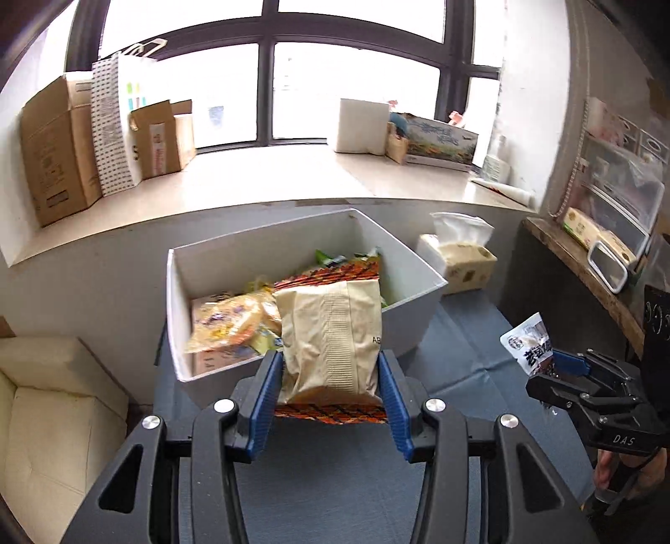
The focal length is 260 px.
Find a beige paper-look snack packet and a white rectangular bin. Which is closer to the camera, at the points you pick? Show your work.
Beige paper-look snack packet: at (330, 330), depth ≈ 11.7 cm
White rectangular bin: at (414, 317), depth ≈ 28.0 cm
Compare the depths: 11.7 < 28.0
Closer: beige paper-look snack packet
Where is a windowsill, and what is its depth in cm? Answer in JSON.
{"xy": [260, 176], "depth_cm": 49.1}
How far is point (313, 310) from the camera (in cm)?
12.4
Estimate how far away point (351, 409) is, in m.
0.108
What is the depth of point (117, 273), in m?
0.372
